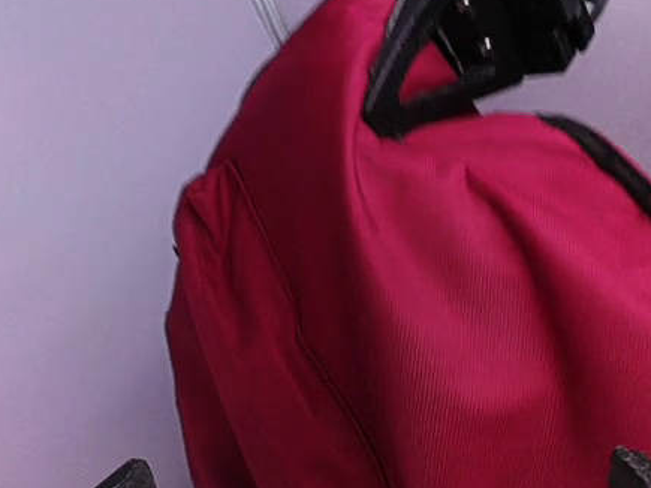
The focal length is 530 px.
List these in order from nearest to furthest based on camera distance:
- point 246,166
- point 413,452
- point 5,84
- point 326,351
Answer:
point 413,452 < point 326,351 < point 246,166 < point 5,84

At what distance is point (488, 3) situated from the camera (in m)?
0.191

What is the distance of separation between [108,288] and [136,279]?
0.148 ft

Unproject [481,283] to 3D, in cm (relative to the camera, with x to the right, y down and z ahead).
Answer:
(4.7, 1.2, 15.5)

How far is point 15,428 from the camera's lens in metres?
0.533

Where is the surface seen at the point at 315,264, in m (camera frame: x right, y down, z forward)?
(-0.004, 0.007, 0.177)

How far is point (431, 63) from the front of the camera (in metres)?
0.197

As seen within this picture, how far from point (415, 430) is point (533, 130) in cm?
11.9

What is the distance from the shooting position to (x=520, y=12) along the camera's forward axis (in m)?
0.193

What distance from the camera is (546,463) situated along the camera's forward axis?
0.142 metres

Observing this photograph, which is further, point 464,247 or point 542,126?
point 542,126

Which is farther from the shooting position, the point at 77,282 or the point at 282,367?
the point at 77,282

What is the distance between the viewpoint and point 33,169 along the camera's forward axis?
0.580 meters

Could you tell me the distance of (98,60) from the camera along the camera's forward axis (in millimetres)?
646

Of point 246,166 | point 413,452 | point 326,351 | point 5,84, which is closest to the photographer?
point 413,452

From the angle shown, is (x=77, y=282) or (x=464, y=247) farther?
(x=77, y=282)

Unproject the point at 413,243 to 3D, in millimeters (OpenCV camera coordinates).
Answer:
(28, 0, 164)

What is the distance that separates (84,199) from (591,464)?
0.640 m

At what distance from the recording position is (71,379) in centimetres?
59.6

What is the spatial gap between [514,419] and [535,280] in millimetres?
43

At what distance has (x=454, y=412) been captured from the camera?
14.2 centimetres

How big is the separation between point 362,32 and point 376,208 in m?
0.068

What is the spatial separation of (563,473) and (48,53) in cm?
69.9
